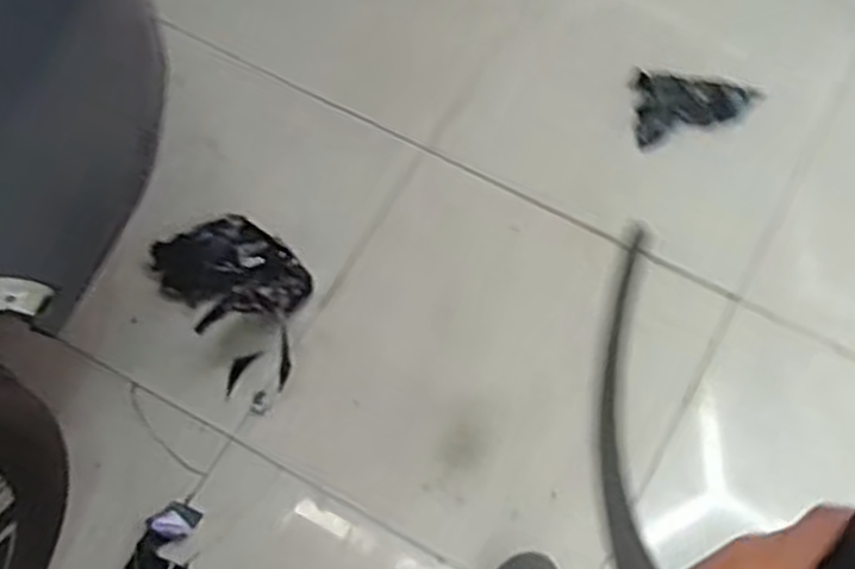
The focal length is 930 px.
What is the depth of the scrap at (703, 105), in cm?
167.5
